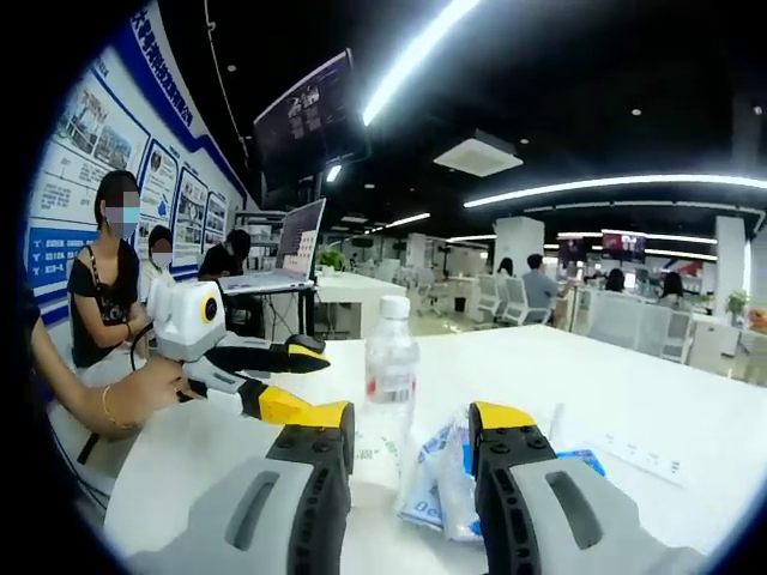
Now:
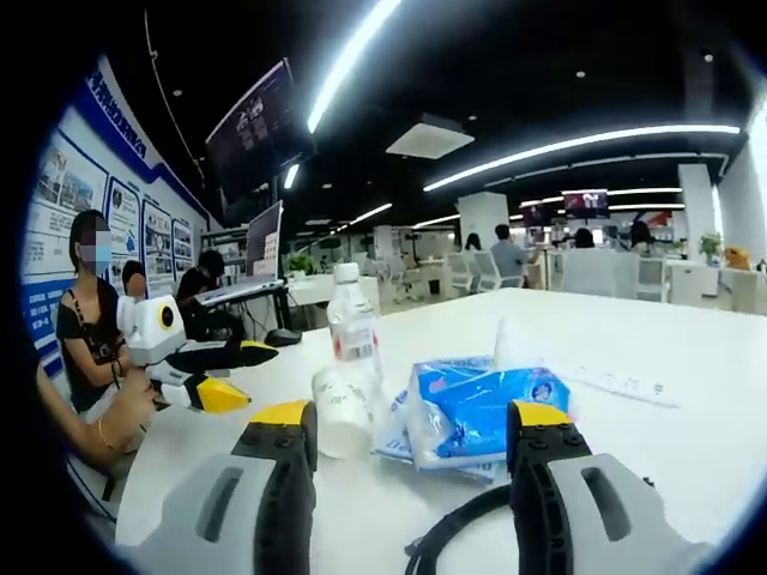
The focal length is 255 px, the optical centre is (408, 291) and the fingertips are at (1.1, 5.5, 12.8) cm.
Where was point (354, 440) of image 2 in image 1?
[381, 497]
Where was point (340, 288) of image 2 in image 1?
[386, 323]
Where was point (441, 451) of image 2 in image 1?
[478, 526]
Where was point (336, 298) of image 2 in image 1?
[379, 334]
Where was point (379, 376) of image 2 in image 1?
[409, 421]
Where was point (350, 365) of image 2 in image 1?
[383, 410]
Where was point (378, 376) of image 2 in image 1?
[408, 421]
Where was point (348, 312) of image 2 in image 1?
[392, 355]
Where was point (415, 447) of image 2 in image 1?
[446, 514]
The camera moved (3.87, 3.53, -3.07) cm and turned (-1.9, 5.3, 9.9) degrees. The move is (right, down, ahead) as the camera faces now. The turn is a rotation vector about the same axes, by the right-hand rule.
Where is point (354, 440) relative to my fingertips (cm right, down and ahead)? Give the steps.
Same point in image 1: (381, 497)
Lens distortion: too large to triangulate
Depth ~ 19.4 cm
Right of the camera ~ -4.8 cm
Down from the camera ~ 13.1 cm
Offset = (right, down, depth) - fingertips = (-4.8, 13.1, 19.4) - (1.1, 5.5, 12.8) = (-5.9, 7.6, 6.6) cm
Between the fingers? no
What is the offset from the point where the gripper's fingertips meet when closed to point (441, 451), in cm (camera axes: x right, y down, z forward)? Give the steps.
Same point in image 1: (478, 526)
Lens distortion: too large to triangulate
Depth ~ 15.3 cm
Right of the camera ~ 2.3 cm
Down from the camera ~ 11.2 cm
Offset = (right, down, depth) - fingertips = (2.3, 11.2, 15.3) - (1.1, 5.5, 12.8) = (1.2, 5.7, 2.5) cm
Between the fingers? no
